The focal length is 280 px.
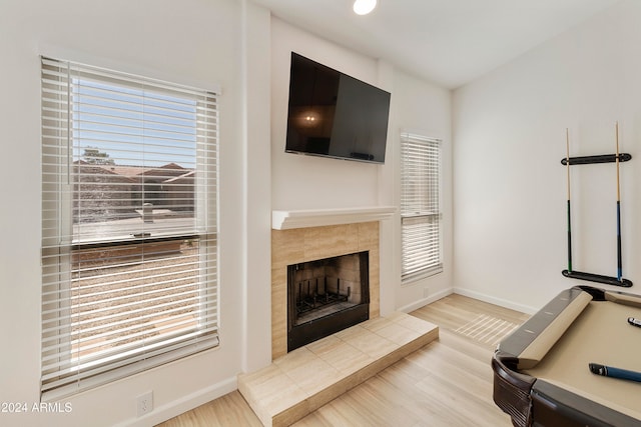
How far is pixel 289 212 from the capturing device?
6.84 feet

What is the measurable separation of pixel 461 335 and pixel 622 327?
165 centimetres

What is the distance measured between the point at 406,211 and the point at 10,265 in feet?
11.0

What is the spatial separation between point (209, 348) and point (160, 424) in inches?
19.5

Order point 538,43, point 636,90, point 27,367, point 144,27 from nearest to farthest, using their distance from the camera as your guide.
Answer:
point 27,367
point 144,27
point 636,90
point 538,43

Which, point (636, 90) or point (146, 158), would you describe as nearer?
point (146, 158)

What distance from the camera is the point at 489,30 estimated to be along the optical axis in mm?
2811

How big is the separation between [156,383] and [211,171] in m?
1.43

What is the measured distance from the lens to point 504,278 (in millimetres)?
3623

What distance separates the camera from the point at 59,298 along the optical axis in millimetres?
1513

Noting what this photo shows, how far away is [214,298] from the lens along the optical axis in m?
2.02

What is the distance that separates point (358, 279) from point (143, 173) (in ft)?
6.96

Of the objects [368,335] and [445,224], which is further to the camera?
[445,224]

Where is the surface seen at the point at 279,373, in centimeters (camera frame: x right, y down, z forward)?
(-30, 119, 208)

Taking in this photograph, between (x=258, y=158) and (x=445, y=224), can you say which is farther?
(x=445, y=224)

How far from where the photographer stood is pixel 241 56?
2.09 metres

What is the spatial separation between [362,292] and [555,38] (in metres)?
3.52

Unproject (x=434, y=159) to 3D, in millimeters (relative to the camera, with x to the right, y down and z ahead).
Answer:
(1584, -754, 3893)

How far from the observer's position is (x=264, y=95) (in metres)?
2.14

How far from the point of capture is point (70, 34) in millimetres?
1518

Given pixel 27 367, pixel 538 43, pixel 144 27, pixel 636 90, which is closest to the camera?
pixel 27 367

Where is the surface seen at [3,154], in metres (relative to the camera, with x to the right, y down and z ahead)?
(-1.55, -0.29, 1.36)

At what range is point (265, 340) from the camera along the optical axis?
2168 millimetres
